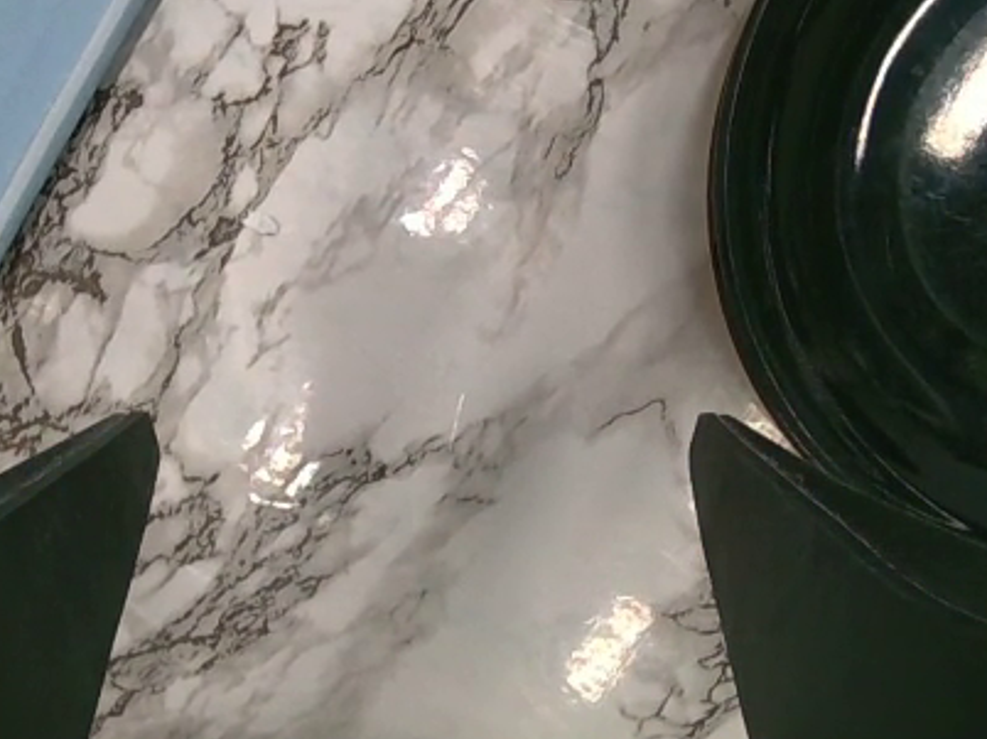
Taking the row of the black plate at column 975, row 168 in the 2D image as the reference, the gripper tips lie below it.
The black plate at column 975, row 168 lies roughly 11.7 cm from the fingertips.
